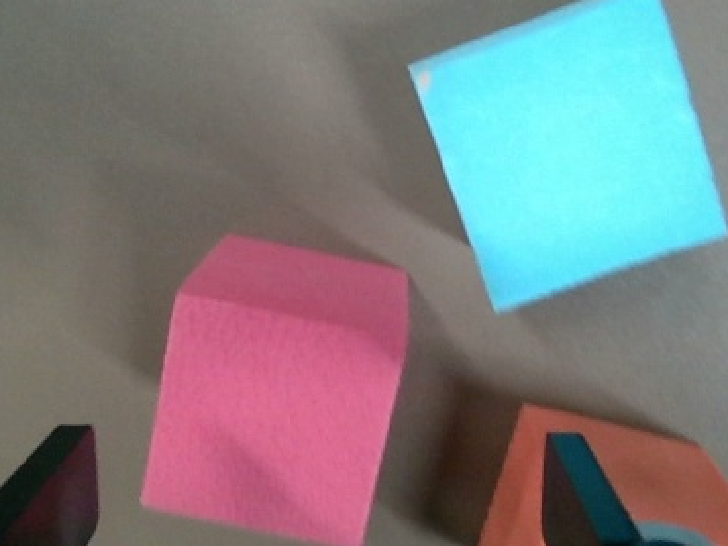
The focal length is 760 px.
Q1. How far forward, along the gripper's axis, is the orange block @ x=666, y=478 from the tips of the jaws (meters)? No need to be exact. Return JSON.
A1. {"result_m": 0.06}

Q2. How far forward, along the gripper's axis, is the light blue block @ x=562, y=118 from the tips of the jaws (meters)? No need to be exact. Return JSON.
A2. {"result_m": 0.02}

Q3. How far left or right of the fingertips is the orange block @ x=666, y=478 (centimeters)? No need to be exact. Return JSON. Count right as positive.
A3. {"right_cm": 10}

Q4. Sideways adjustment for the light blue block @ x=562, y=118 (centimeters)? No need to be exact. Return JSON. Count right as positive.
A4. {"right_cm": 6}

